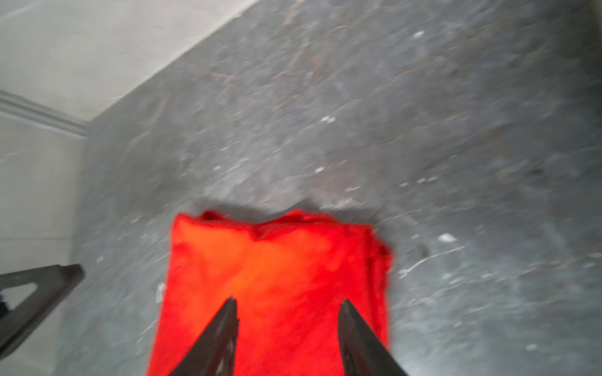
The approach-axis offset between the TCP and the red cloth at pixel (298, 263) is 8.5 centimetres.
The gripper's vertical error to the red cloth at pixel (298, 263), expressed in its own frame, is 6.0 centimetres down.
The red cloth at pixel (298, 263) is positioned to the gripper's right.
